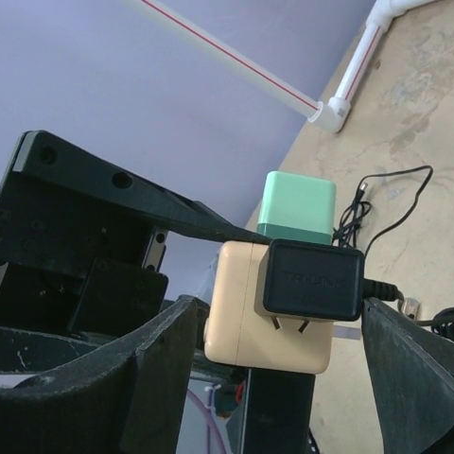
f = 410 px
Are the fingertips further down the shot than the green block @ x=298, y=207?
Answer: Yes.
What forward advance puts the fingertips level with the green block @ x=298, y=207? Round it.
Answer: Approx. 8 cm.
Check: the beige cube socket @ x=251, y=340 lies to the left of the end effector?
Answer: Yes.
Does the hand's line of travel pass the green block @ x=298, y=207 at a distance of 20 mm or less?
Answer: No.
